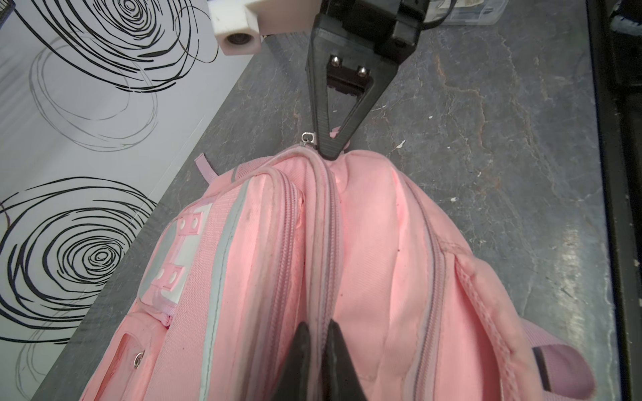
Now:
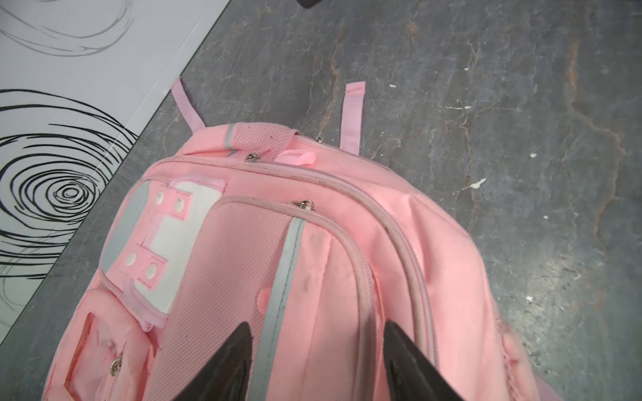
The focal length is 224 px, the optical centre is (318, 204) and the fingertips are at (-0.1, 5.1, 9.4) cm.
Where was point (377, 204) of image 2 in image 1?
[307, 150]
